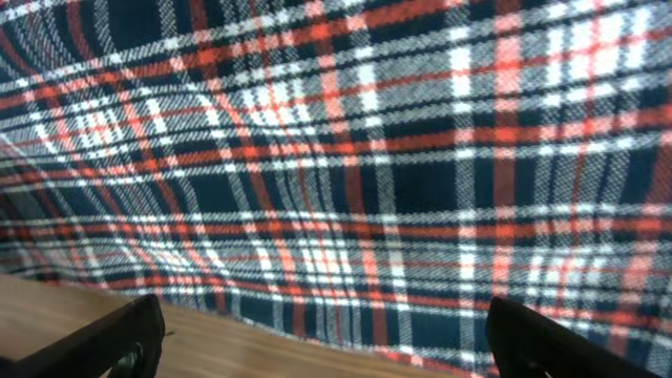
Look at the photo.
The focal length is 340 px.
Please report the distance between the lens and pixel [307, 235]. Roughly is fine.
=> ~15 cm
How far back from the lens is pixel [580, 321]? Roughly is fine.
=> ~13 cm
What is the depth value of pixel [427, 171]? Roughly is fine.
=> ~11 cm
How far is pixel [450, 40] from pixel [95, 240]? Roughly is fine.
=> ~21 cm
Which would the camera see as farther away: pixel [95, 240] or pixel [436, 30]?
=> pixel [95, 240]
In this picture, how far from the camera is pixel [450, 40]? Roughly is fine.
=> ~9 cm
